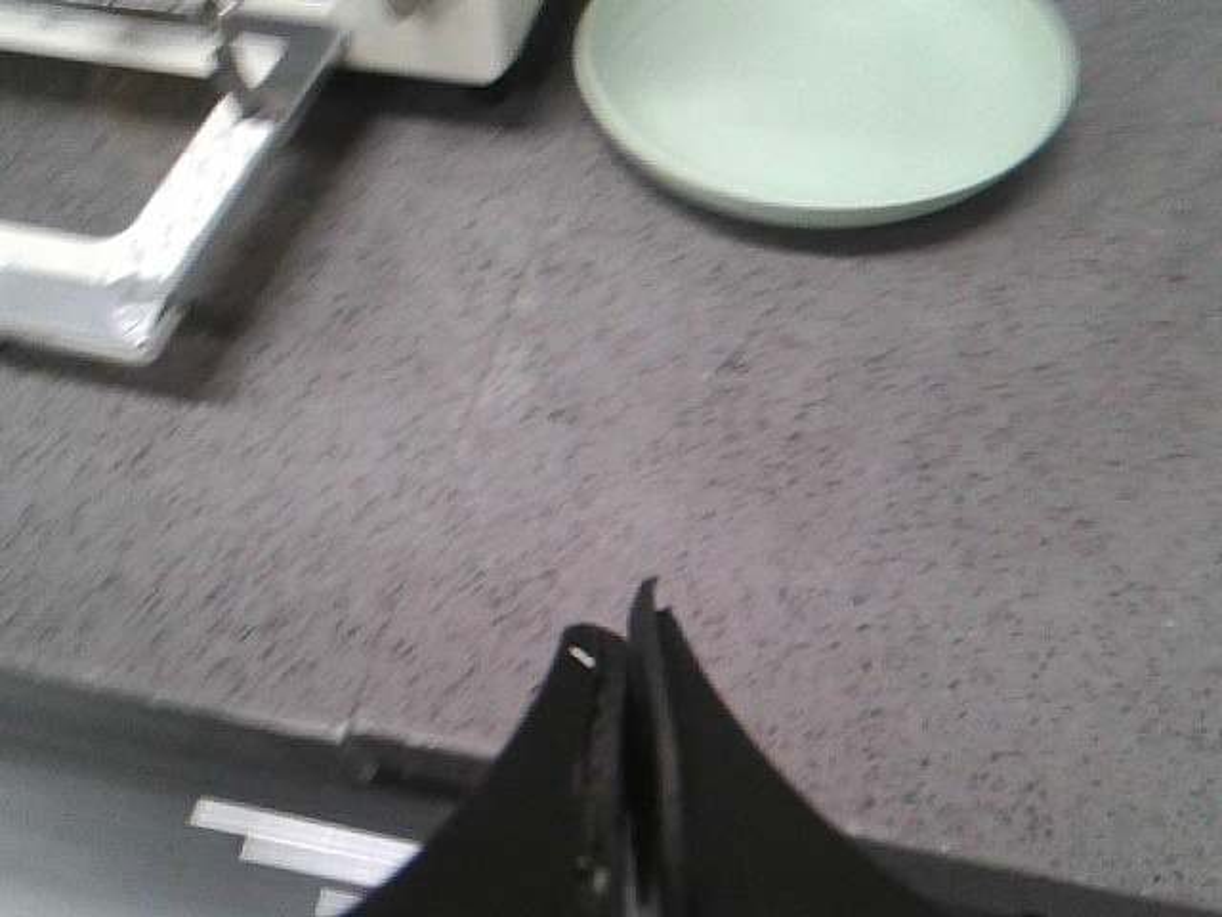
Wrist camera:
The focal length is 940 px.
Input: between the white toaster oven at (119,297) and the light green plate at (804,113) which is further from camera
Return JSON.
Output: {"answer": "light green plate"}
